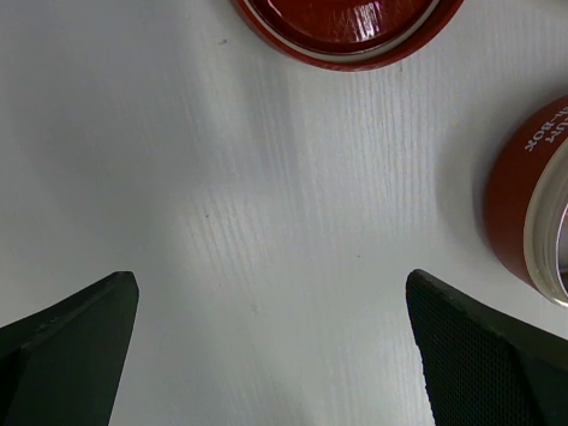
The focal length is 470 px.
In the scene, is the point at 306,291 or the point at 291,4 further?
the point at 306,291

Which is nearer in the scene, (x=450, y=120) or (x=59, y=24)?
(x=59, y=24)

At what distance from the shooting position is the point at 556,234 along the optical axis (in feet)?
0.721

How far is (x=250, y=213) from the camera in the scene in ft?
0.769

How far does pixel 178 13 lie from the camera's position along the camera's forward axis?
197 millimetres

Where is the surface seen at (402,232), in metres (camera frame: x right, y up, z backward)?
(0.065, -0.011, -0.261)

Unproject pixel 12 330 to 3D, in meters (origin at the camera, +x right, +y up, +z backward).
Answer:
(-0.056, -0.024, -0.093)

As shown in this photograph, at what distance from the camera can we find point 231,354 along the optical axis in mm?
258

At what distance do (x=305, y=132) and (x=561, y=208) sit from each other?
0.400 ft

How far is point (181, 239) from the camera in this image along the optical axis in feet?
0.753

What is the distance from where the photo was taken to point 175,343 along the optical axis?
0.247m

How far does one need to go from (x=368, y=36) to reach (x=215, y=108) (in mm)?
76

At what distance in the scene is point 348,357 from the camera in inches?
11.00

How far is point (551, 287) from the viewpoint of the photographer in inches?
9.30

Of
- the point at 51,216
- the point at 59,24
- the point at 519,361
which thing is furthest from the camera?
the point at 51,216

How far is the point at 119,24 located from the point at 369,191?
142 mm

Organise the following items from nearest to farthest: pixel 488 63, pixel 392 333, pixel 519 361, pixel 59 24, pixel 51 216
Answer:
pixel 519 361, pixel 59 24, pixel 51 216, pixel 488 63, pixel 392 333

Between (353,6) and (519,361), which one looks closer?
(519,361)

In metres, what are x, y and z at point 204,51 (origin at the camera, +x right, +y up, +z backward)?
(-0.035, 0.071, -0.205)

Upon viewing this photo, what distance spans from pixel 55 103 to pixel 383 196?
164 mm

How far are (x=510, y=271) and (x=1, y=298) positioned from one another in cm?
27.1

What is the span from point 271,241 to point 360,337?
8.5cm

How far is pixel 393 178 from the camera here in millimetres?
248
